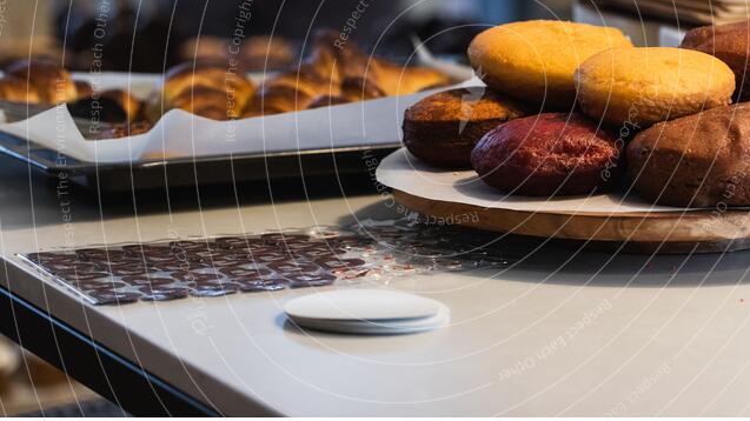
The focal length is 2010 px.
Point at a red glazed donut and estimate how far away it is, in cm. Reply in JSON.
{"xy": [548, 155], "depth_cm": 111.0}
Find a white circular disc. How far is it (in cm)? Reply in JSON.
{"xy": [362, 306], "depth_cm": 103.2}
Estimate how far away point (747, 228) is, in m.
1.074
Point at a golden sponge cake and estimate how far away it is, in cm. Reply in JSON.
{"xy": [539, 57], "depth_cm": 118.1}
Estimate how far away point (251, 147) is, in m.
1.283
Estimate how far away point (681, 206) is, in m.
1.093
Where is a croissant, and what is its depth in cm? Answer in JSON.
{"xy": [204, 92], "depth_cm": 139.9}
